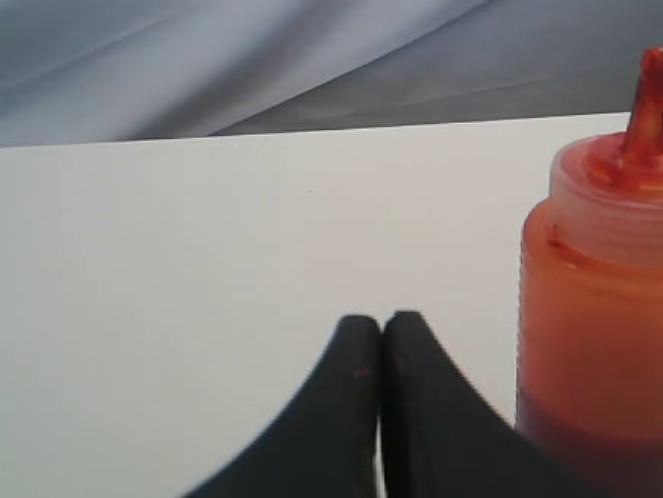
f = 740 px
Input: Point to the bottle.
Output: (633, 323)
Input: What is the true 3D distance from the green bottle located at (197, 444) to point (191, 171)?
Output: I'd need a view that shows the green bottle, and this one doesn't.
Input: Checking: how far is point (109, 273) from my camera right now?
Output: I'd estimate 50.3 cm.
